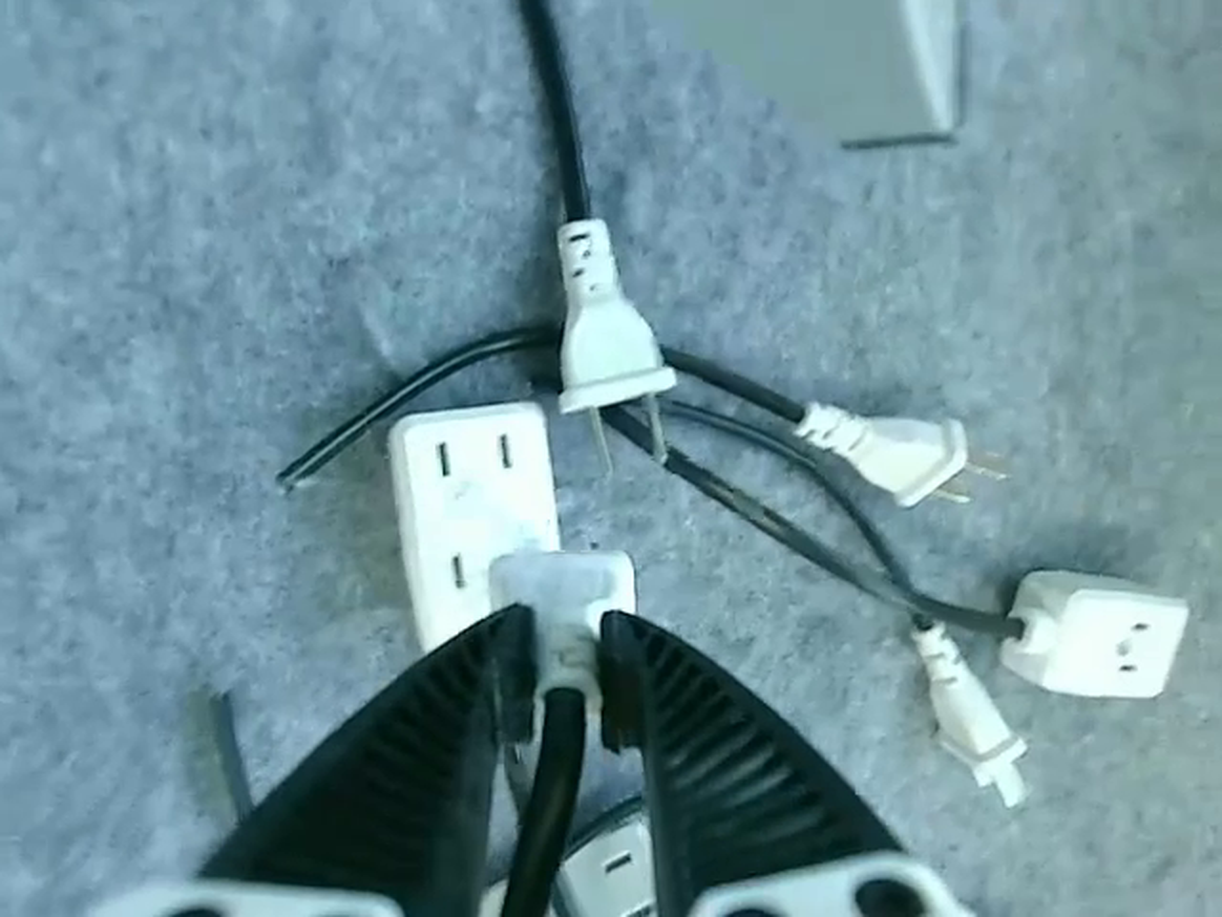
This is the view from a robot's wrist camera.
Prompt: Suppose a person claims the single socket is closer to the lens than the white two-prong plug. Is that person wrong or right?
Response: wrong

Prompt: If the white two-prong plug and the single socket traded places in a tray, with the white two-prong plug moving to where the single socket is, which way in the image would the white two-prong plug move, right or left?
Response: right

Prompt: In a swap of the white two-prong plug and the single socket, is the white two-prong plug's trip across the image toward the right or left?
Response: right

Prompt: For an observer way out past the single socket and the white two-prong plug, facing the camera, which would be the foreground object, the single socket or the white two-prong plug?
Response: the single socket

